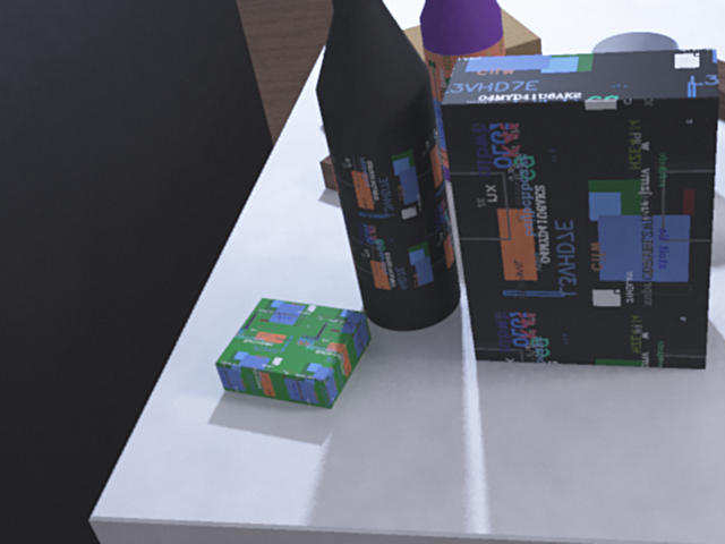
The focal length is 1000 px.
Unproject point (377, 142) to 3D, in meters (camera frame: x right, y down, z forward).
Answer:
(0.010, -0.083, 0.640)

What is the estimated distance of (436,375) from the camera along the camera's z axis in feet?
2.28

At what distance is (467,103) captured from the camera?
57.4 centimetres

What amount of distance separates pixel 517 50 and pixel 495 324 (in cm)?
36.5

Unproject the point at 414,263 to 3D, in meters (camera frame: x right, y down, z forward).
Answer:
(0.036, -0.006, 0.700)

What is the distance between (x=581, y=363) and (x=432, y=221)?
14.1cm

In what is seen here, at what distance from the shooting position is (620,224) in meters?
0.60

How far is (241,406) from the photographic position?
70.5cm

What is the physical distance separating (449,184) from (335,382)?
0.879 ft

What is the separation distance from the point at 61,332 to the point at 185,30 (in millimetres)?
552

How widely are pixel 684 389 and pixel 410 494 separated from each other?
0.19 meters

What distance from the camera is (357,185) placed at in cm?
66.6

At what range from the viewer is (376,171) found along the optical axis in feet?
2.15

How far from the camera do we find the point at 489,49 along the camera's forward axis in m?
0.80

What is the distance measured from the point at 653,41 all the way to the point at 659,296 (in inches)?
10.98

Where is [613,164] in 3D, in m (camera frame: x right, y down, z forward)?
(0.145, -0.062, 0.574)

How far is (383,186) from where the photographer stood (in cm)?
66.0

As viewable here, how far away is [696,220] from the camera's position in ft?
1.92
